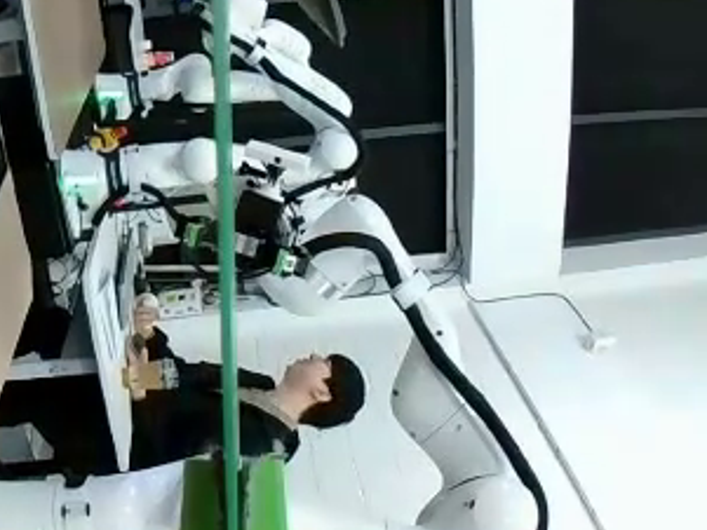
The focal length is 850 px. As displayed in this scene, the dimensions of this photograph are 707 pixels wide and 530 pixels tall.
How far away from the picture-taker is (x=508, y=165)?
4.978 m

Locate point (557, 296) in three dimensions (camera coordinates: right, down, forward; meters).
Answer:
(1.282, 0.194, 5.232)

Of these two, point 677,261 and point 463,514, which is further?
point 677,261

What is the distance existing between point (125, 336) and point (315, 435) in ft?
6.616

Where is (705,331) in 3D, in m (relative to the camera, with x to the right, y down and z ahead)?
(2.107, 0.386, 4.782)

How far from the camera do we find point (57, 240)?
71.44 inches

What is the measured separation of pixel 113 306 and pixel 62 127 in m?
0.592

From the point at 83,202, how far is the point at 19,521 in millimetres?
1153

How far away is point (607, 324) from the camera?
4.926m

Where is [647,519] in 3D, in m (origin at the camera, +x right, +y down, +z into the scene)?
(1.327, 1.113, 3.533)

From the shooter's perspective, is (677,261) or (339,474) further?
(677,261)

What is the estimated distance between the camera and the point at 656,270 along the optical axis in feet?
17.884

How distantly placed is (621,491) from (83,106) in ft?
9.359

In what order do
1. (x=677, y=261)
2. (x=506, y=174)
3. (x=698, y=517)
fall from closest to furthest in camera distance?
(x=698, y=517) → (x=506, y=174) → (x=677, y=261)

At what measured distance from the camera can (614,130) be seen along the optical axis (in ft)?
16.903

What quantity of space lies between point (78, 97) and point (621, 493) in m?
2.904

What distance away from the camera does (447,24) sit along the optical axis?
4.785 m

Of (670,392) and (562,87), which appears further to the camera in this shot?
(562,87)

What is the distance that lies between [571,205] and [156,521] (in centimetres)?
474.0

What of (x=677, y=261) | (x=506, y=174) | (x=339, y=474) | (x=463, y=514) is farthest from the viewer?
(x=677, y=261)

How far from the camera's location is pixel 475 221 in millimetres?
5112

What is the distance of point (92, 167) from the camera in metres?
1.946

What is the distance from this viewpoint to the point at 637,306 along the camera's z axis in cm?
507.3
